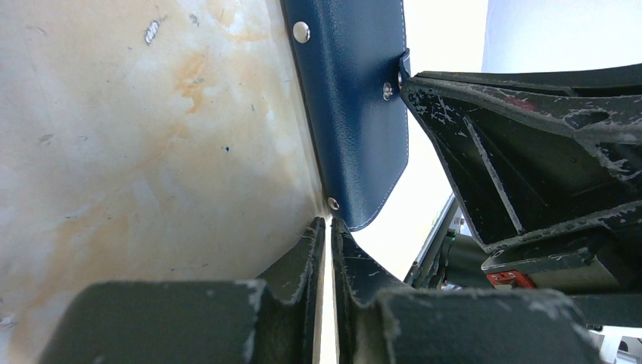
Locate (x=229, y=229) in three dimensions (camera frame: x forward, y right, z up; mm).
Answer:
(107, -32, -15)

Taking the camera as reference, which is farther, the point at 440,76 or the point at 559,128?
the point at 440,76

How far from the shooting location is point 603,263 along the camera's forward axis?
8.4 centimetres

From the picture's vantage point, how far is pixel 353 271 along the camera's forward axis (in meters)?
0.085

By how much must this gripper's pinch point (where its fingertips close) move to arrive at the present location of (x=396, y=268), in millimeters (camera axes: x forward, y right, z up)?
(128, 59, -54)

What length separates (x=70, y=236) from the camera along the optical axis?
0.068m

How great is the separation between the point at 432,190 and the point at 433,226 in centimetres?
5.7

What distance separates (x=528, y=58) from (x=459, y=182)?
51.9cm

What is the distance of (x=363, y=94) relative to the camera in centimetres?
14.0

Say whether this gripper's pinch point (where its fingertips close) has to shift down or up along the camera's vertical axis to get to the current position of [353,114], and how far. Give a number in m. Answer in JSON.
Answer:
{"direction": "up", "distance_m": 0.047}

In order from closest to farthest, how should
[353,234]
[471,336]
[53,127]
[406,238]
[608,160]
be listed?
[471,336] → [53,127] → [608,160] → [353,234] → [406,238]

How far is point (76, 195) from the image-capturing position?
0.223ft

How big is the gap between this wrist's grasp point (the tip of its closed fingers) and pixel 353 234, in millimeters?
41

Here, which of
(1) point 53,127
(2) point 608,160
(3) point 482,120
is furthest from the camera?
(3) point 482,120

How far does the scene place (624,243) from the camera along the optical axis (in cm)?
8.5

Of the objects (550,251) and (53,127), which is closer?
(53,127)

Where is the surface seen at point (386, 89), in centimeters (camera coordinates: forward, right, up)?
(15.8, 2.9, 4.5)

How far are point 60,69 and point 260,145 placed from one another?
59 mm

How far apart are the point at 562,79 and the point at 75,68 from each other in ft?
0.442

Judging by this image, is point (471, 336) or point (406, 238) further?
point (406, 238)

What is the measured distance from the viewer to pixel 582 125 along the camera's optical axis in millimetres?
85

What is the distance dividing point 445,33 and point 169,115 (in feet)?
0.937

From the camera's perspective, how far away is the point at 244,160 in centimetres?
10.8

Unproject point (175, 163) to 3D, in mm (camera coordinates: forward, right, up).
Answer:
(87, -40, 5)

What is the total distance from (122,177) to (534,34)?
62.5 cm

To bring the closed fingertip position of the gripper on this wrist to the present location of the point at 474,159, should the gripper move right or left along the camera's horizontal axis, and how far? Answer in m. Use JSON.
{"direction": "right", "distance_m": 0.062}

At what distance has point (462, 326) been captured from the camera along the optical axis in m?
0.031
